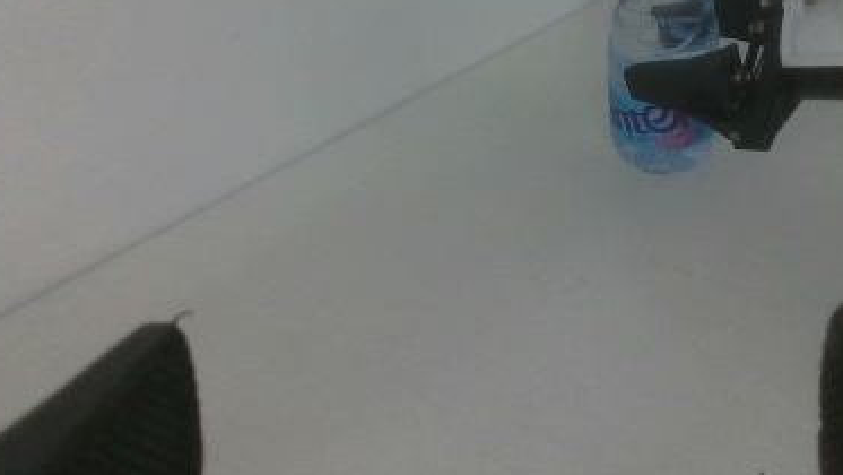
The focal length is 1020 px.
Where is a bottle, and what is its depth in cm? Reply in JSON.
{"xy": [663, 28], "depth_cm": 56.9}
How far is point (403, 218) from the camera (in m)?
0.652
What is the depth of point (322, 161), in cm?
70.4
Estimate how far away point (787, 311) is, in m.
0.559
